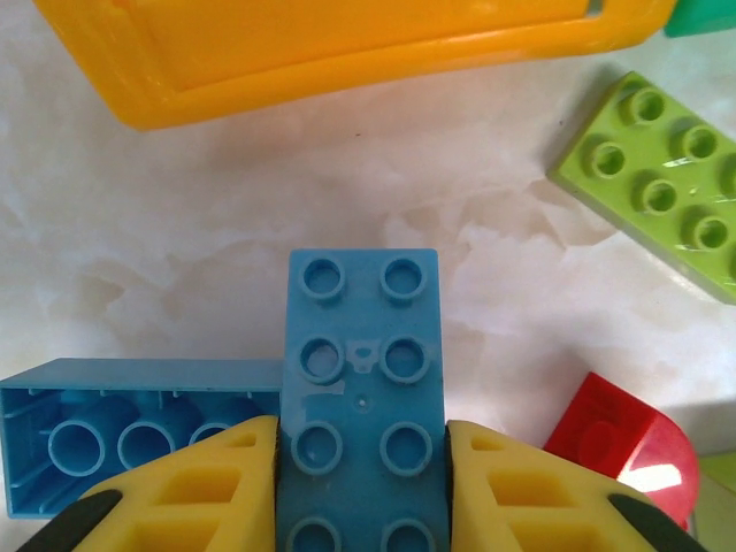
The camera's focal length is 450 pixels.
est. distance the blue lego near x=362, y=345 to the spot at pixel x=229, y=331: 6 centimetres.
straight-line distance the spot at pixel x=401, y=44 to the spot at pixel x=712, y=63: 9 centimetres.
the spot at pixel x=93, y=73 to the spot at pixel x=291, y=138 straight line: 5 centimetres.
